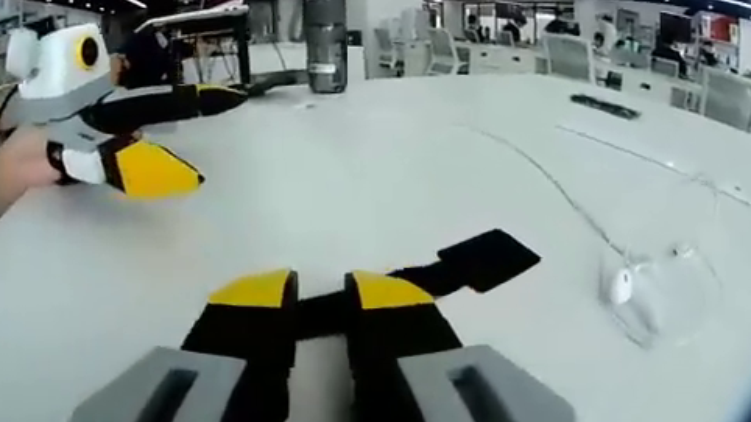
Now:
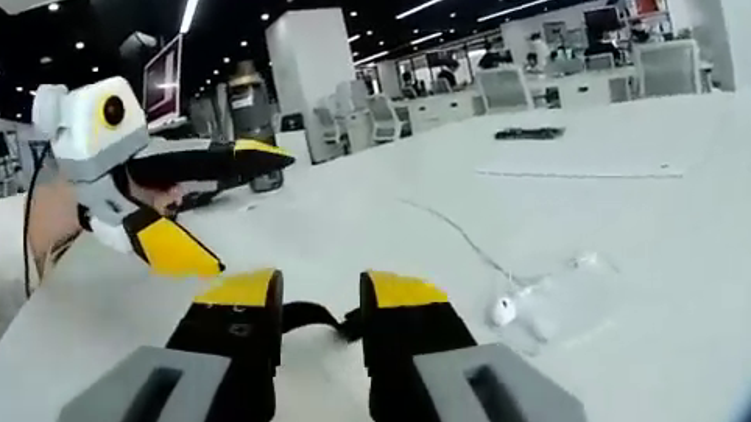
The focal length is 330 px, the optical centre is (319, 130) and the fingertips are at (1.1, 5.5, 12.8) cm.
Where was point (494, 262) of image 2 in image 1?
[596, 224]
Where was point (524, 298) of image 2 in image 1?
[636, 277]
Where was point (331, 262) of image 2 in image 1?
[398, 184]
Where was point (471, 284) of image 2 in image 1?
[573, 245]
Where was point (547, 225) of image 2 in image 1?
[638, 203]
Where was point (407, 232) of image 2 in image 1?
[487, 169]
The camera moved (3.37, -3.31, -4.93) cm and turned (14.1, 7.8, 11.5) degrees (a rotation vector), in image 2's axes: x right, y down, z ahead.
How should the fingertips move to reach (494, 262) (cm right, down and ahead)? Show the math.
Match in image 1: (596, 224)
Lens distortion: too large to triangulate
Estimated depth: about 19.7 cm
Right of the camera: about 12.4 cm
Down from the camera: about 9.3 cm
From the fingertips = (right, down, depth) - fingertips = (12.4, 9.3, 19.7) - (1.1, 5.5, 12.8) = (11.3, 3.8, 6.9) cm
Would the fingertips close on that exact spot? no
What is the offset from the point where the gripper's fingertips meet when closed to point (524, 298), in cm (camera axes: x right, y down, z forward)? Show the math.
Match in image 1: (636, 277)
Lens distortion: too large to triangulate
Estimated depth: about 14.6 cm
Right of the camera: about 11.9 cm
Down from the camera: about 9.8 cm
From the fingertips = (right, down, depth) - fingertips = (11.9, 9.8, 14.6) - (1.1, 5.5, 12.8) = (10.8, 4.3, 1.8) cm
Would the fingertips close on that exact spot? no
